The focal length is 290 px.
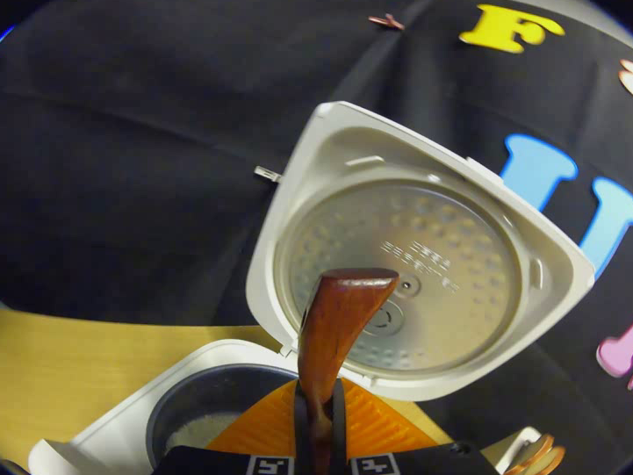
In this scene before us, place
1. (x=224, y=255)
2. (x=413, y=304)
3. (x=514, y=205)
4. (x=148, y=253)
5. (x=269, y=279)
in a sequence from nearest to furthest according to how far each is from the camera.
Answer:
1. (x=514, y=205)
2. (x=413, y=304)
3. (x=269, y=279)
4. (x=148, y=253)
5. (x=224, y=255)

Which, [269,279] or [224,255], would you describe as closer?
[269,279]

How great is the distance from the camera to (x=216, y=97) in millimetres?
583

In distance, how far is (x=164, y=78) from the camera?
50.1 cm

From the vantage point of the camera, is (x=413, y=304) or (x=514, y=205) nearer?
(x=514, y=205)

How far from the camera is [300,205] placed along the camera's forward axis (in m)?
0.215

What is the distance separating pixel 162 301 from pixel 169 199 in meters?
0.396

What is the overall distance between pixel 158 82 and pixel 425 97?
2.049 ft

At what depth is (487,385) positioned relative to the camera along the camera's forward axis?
433 millimetres

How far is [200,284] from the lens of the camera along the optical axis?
2.714 feet

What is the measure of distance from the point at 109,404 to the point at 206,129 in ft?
2.253

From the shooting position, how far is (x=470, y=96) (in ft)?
1.518

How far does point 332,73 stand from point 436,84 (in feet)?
0.889

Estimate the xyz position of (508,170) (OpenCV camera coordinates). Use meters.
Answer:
(0.374, -0.155, 0.439)

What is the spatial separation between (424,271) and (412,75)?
58.1 centimetres

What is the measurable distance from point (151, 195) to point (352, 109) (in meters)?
0.652

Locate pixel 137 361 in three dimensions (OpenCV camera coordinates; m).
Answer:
(-0.294, 0.223, 0.344)

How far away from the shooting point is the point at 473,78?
451mm

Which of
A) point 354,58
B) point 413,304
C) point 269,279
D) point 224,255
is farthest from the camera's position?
point 224,255

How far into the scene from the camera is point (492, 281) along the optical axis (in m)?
0.168

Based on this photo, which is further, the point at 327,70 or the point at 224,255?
the point at 224,255

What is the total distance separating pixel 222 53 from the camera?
1.707 feet

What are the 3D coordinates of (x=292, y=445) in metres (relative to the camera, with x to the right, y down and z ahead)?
(-0.009, 0.083, 0.073)
